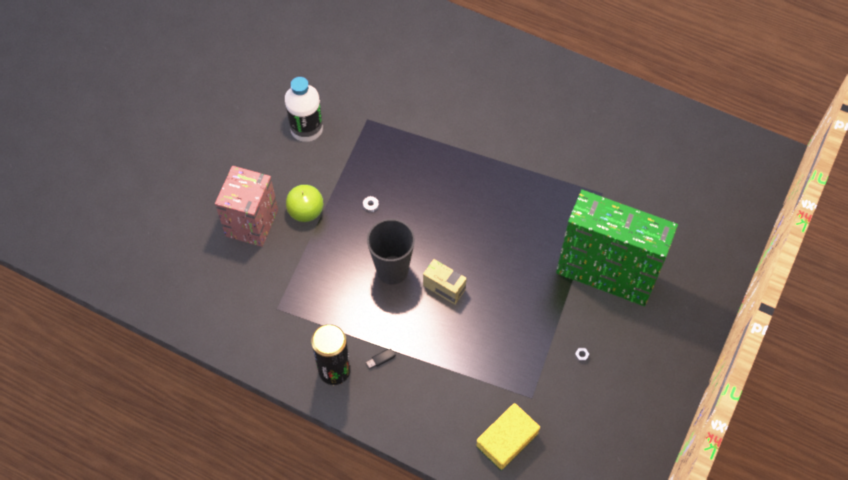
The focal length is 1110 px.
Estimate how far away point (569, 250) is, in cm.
181.7
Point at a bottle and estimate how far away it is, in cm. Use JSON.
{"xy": [303, 110], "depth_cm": 194.3}
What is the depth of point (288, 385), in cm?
180.9
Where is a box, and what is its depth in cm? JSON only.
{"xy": [615, 247], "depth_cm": 174.9}
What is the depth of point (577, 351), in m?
1.827
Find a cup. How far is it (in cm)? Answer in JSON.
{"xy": [391, 246], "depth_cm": 188.8}
